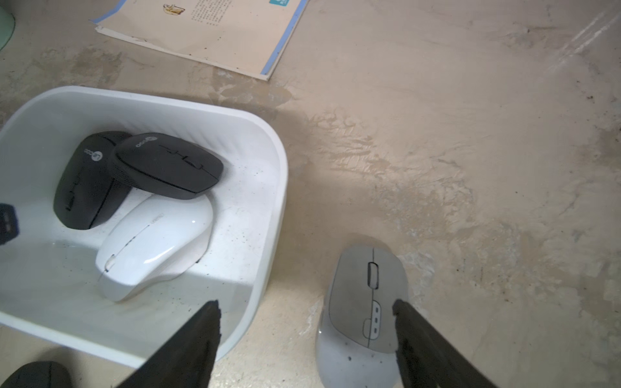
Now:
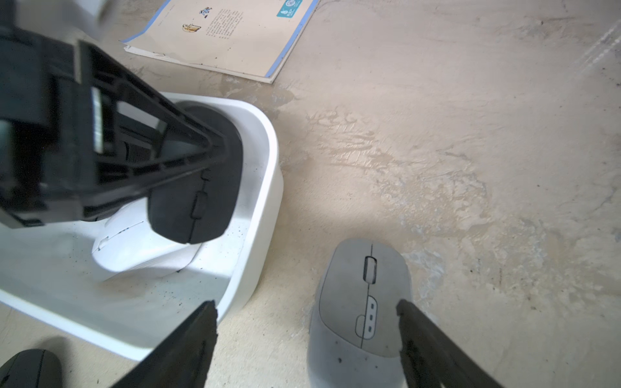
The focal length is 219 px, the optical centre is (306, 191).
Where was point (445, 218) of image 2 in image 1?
[437, 222]
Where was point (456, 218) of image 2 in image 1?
[446, 222]
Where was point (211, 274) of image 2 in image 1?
[217, 280]
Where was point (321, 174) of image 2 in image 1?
[322, 179]
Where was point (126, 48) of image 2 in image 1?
[98, 28]
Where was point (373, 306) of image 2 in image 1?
[377, 309]
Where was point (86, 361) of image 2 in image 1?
[96, 368]
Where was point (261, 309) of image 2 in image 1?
[269, 311]
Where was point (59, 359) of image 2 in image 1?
[66, 368]
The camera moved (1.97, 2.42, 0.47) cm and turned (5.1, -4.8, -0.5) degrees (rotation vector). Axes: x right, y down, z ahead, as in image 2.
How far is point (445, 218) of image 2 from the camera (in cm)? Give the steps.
Same point in image 1: (437, 222)
Lens distortion: small
With the camera's turn undone = (437, 222) rotated by (-5.1, 4.8, 0.5) degrees = (466, 246)
Parallax in y = 246 - 218 = 28 px
Pixels from centre = 246 - 191 = 55 px
Depth = (focal length · move down - pixels from centre · move ahead) / parallax = (219 · 2.42 - 55 · 0.47) / 28 = (529.98 - 25.85) / 28 = 504.13 / 28 = 18.0 cm
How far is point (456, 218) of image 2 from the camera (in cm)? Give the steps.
Same point in image 1: (446, 222)
Lens distortion: small
With the camera's turn undone = (446, 222) rotated by (-5.1, 4.8, 0.5) degrees = (476, 246)
Parallax in y = 246 - 218 = 28 px
Pixels from centre = 246 - 191 = 55 px
Depth = (focal length · move down - pixels from centre · move ahead) / parallax = (219 · 2.42 - 55 · 0.47) / 28 = (529.98 - 25.85) / 28 = 504.13 / 28 = 18.0 cm
